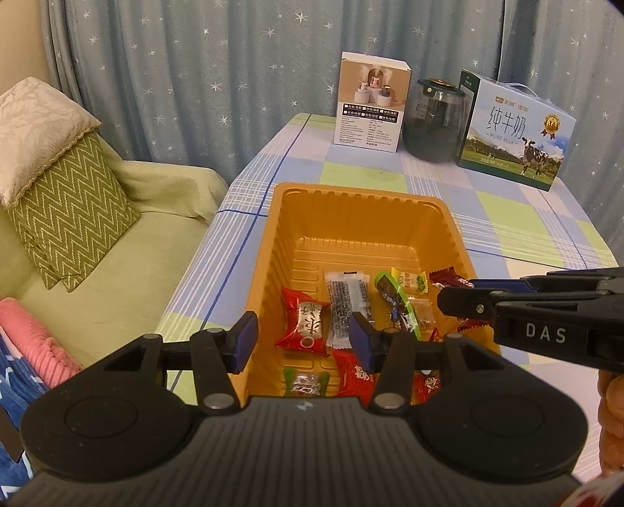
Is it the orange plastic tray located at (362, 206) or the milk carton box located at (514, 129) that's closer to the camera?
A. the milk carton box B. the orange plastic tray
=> B.
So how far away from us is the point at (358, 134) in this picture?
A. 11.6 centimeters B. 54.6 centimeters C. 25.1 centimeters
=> B.
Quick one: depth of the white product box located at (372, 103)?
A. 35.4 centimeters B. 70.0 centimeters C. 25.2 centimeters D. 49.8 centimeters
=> D.
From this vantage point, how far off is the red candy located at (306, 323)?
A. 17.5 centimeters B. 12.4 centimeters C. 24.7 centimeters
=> C.
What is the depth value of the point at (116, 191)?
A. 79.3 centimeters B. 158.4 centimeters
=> A.
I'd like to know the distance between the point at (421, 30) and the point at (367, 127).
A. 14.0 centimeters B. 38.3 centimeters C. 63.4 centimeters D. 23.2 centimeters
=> B.
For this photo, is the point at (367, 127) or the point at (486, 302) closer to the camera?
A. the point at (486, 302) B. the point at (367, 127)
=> A.
